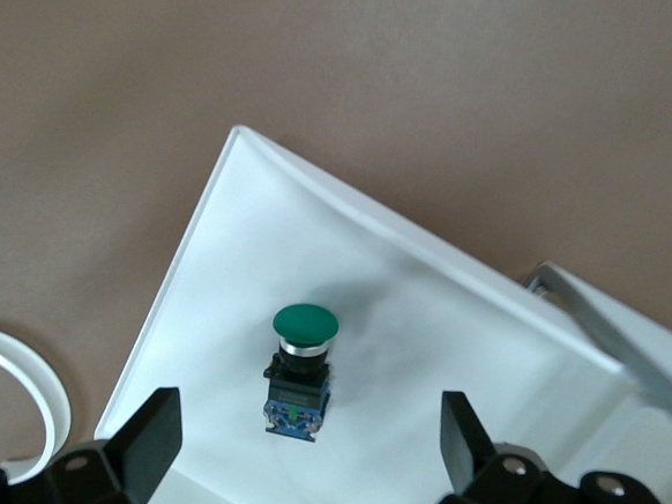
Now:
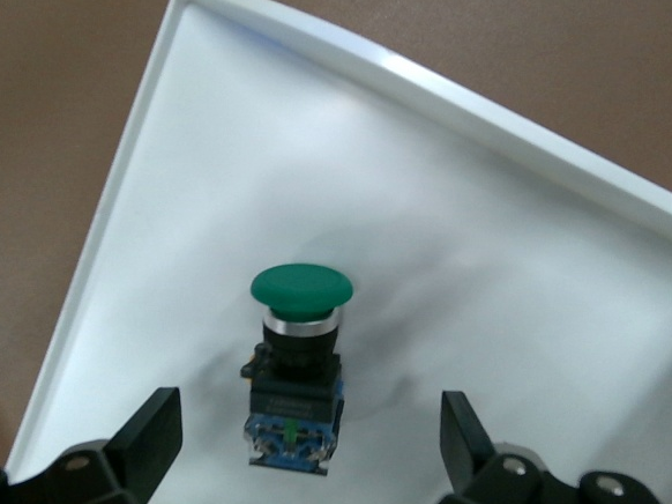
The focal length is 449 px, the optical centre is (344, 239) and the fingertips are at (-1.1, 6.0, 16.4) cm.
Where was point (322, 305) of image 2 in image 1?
[318, 338]
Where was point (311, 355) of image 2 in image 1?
[309, 367]
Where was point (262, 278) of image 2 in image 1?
[280, 316]
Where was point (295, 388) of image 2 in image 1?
[297, 387]
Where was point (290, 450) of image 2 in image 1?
[292, 424]
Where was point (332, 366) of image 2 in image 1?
[322, 373]
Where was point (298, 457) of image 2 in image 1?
[297, 429]
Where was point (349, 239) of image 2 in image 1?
[339, 290]
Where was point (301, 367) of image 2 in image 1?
[302, 374]
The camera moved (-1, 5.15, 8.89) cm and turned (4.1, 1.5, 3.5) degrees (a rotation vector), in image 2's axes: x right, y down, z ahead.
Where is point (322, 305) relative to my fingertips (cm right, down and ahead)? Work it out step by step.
Same point in image 1: (318, 338)
Lens distortion: small
With the camera's turn undone = (318, 338) rotated by (-4.1, -1.5, -3.5) degrees = (313, 374)
Parallax in y = 374 − 305 = 69 px
Pixels from centre = 374 − 239 = 135 px
Depth = (focal length × move down − pixels from centre × move ahead) ÷ parallax = (449 × 5.15 − 135 × 8.89) ÷ 69 = (2312.35 − 1200.15) ÷ 69 = 1112.2 ÷ 69 = 16.1 cm
Right of the camera = (x − centre x) × depth ÷ focal length = (322 − 344) × 16.1 ÷ 449 = -0.8 cm
Down from the camera = (y − centre y) × depth ÷ focal length = (305 − 239) × 16.1 ÷ 449 = 2.4 cm
From the fingertips = (right, down, depth) − fingertips = (-0.8, 2.4, 16.1) − (-1.1, 6.0, 16.4) = (0.3, -3.6, -0.3) cm
Between the fingers? no
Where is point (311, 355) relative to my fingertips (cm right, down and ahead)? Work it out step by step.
Same point in image 1: (309, 367)
Lens distortion: small
With the camera's turn undone = (309, 367) rotated by (-4.1, -1.5, -3.5) degrees = (305, 405)
Parallax in y = 405 − 355 = 50 px
Pixels from centre = 405 − 239 = 166 px
Depth = (focal length × move down − pixels from centre × move ahead) ÷ parallax = (449 × 5.15 − 166 × 8.89) ÷ 50 = (2312.35 − 1475.74) ÷ 50 = 836.61 ÷ 50 = 16.7 cm
Right of the camera = (x − centre x) × depth ÷ focal length = (311 − 344) × 16.7 ÷ 449 = -1.2 cm
Down from the camera = (y − centre y) × depth ÷ focal length = (355 − 239) × 16.7 ÷ 449 = 4.3 cm
From the fingertips = (right, down, depth) − fingertips = (-1.2, 4.3, 16.7) − (-1.1, 6.0, 16.4) = (-0.1, -1.7, 0.3) cm
Between the fingers? maybe
